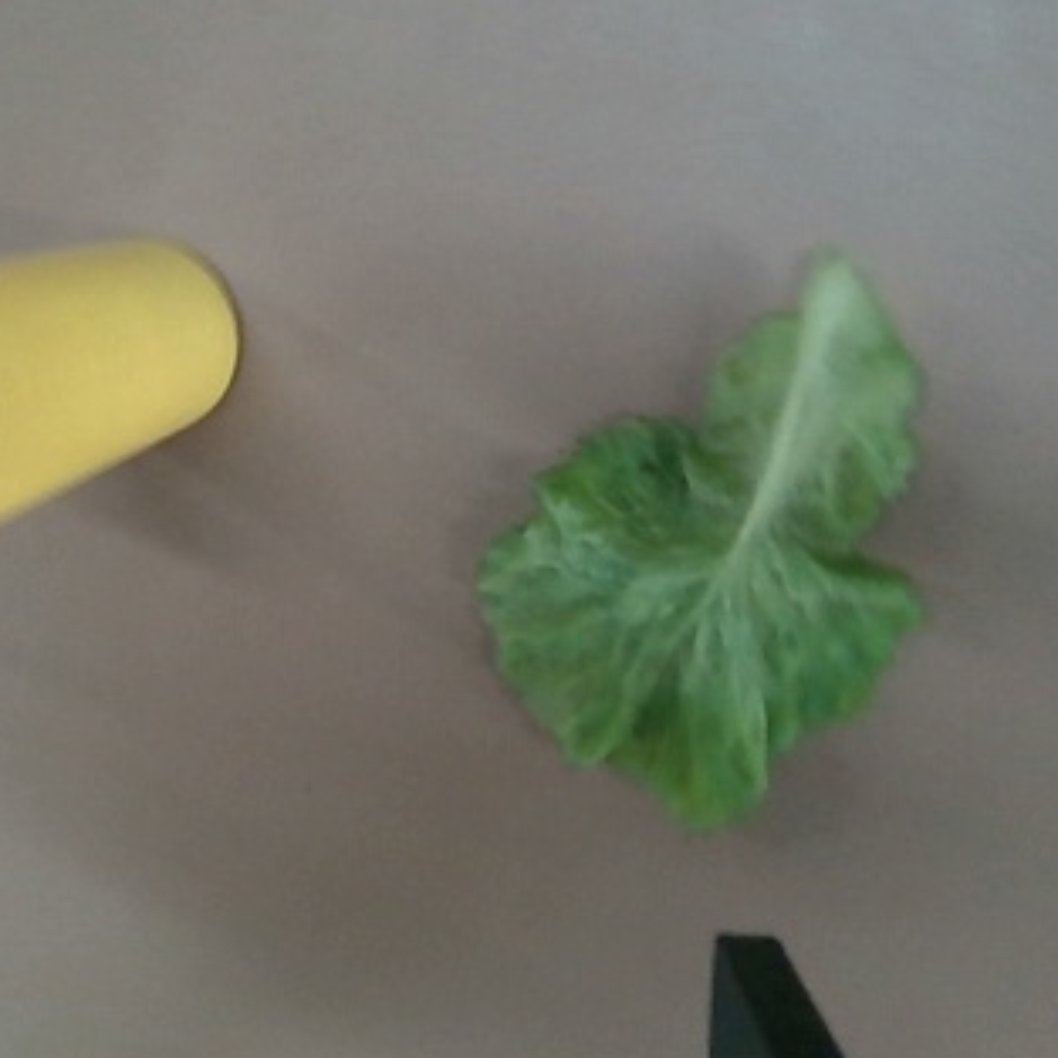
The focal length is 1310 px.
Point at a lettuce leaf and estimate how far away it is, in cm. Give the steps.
Position in the image: (684, 610)
Edges: (545, 722), (906, 433)
Size in the image = sqrt((906 - 545)^2 + (722 - 433)^2) = 462 px
Actual size ≈ 14.0 cm
Depth = focal length * actual size / size in the image = 1310 * 14.0 / 462 = 39.7 cm
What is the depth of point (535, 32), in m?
0.37
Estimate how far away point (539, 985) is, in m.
0.45
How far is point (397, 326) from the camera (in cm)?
40.4
